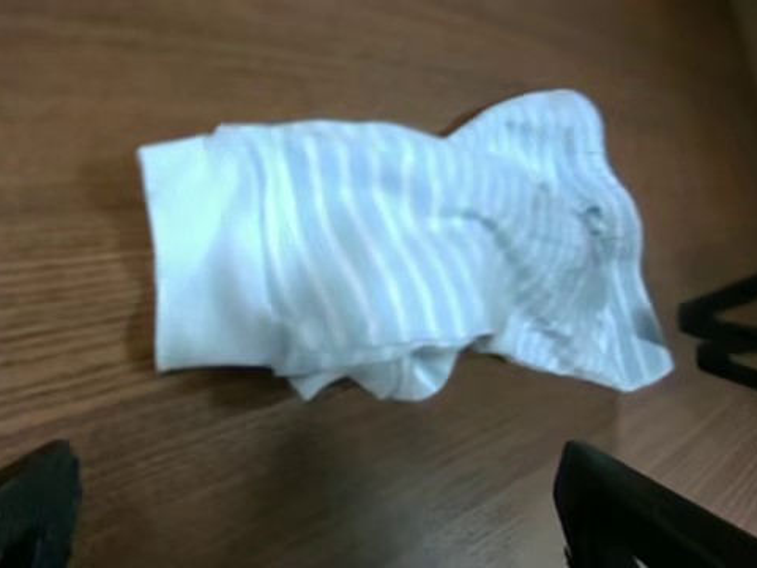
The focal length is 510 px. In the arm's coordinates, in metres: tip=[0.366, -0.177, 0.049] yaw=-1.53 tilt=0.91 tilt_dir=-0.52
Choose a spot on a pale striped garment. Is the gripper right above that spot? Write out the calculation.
Pale striped garment: pixel (372, 245)
Where the gripper would land: (195, 453)
Error right in the picture ~ 0.040 m
Error up in the picture ~ 0.061 m
Picture right, in the arm's axes = (cos(yaw), sin(yaw)) = (cos(-1.53), sin(-1.53)) = (0.041, -0.999)
Picture up, in the arm's axes = (-sin(yaw), cos(yaw)) = (0.999, 0.041)
Move = error right * picture right + error up * picture up = 0.040 * (0.041, -0.999) + 0.061 * (0.999, 0.041) = (0.063, -0.037) m
Target = tip + move = (0.366, -0.177) + (0.063, -0.037) = (0.429, -0.214) m
Distance to move = sqrt(0.063**2 + (-0.037)**2) = 0.073 m
Lined up (within 0.02 m)? 0.073 >= 0.02, so no
